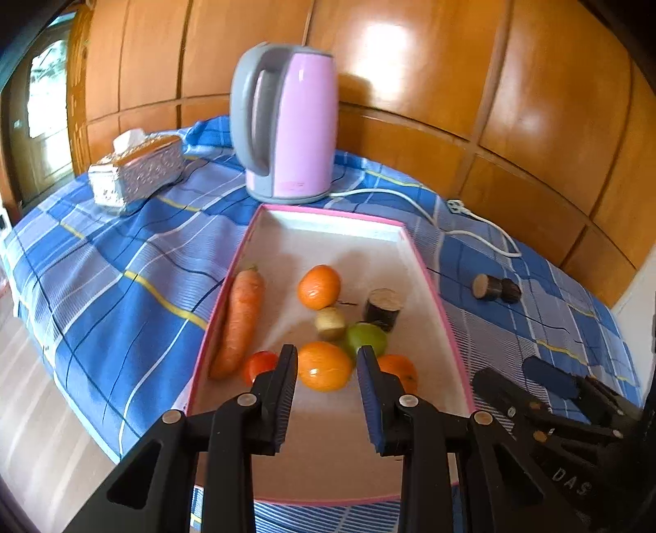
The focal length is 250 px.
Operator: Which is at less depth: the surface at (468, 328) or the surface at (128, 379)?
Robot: surface at (128, 379)
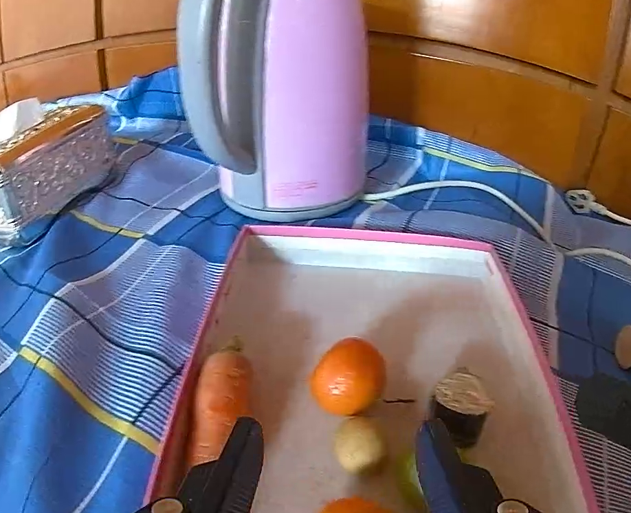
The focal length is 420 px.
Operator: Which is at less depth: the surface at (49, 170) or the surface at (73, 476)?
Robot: surface at (73, 476)
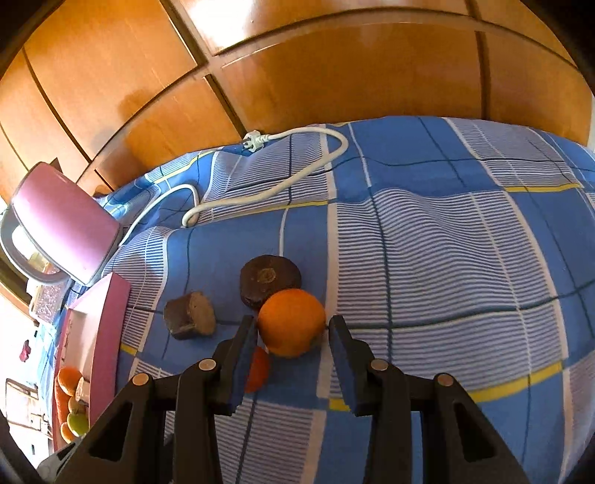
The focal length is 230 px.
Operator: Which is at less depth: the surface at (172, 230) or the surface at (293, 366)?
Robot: surface at (293, 366)
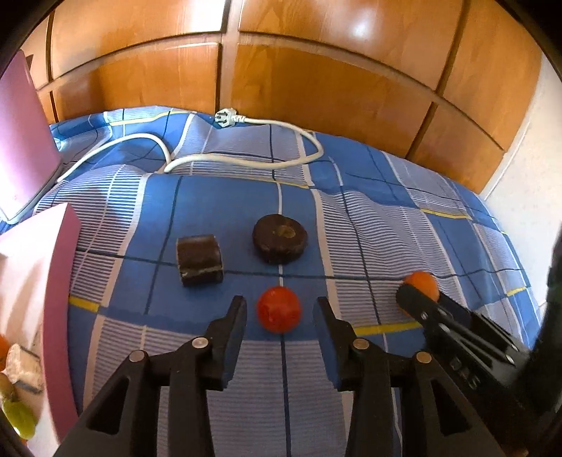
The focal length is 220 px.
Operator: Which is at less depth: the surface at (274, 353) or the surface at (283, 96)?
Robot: surface at (274, 353)
